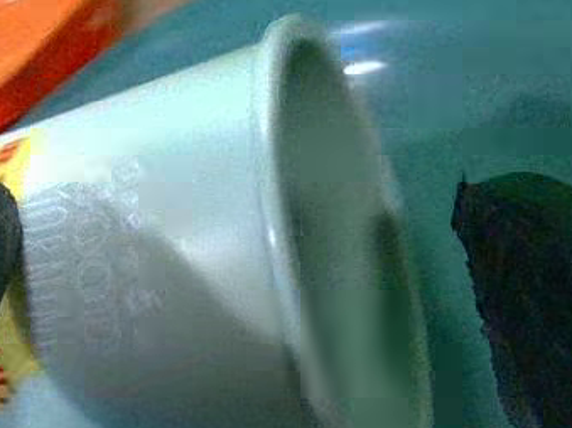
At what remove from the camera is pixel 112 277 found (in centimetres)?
9.5

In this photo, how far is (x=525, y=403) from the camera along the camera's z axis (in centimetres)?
9.2

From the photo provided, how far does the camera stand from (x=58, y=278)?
9.7cm

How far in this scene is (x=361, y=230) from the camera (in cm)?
13.6

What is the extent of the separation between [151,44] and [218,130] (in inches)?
5.17

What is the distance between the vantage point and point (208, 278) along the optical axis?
0.311ft

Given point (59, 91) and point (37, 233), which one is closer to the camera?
point (37, 233)

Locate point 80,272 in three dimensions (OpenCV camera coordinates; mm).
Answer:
(-29, 8, 96)

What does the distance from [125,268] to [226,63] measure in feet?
0.115

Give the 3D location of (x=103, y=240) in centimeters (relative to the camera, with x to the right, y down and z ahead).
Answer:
(-2.6, 0.4, 9.6)

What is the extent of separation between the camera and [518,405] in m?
0.093

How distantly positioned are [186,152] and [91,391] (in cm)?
3.8

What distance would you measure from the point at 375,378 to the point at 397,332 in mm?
10

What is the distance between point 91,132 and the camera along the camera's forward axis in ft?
0.349

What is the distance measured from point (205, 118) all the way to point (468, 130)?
0.282ft

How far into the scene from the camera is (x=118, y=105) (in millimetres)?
110

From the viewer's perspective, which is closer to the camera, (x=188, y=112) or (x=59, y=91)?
(x=188, y=112)

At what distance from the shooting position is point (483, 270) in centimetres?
9.5

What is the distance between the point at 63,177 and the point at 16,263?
1.5 cm

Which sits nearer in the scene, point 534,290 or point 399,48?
point 534,290

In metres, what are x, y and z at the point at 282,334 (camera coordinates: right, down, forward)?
(-0.001, 0.015, 0.086)
